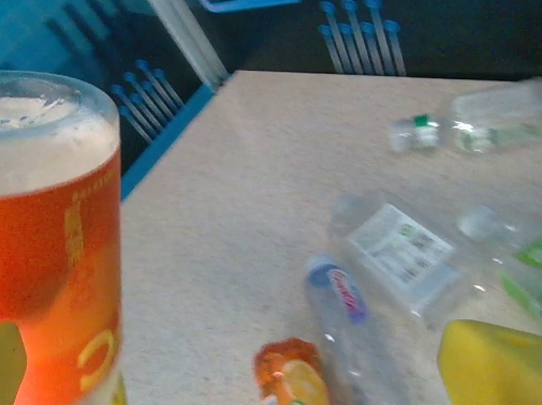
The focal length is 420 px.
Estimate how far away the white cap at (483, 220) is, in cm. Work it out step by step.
Real size ≈ 3.6 cm
Edge pixels: (463, 233), (495, 213)
Size in the image = √((495 - 463)² + (233 - 213)²) = 38 px
Distance = focal length × real size / size in the image = 420 × 3.6 / 38 = 39.8 cm
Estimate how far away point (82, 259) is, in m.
0.108
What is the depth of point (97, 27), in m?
0.764
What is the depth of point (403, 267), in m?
0.391
